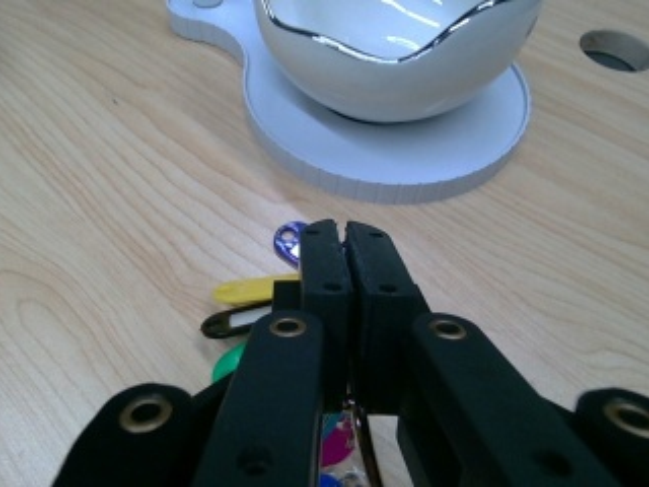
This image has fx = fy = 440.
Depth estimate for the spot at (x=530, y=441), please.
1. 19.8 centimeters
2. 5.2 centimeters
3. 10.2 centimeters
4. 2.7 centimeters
2
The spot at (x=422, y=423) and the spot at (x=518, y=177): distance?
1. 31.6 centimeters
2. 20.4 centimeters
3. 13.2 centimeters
2
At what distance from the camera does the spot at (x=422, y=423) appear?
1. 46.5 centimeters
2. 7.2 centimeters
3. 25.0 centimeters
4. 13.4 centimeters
2
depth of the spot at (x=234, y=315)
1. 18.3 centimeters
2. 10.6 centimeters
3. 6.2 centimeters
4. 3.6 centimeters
1
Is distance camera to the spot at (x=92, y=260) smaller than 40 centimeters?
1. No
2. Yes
2
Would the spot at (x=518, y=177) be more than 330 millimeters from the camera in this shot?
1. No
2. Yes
1
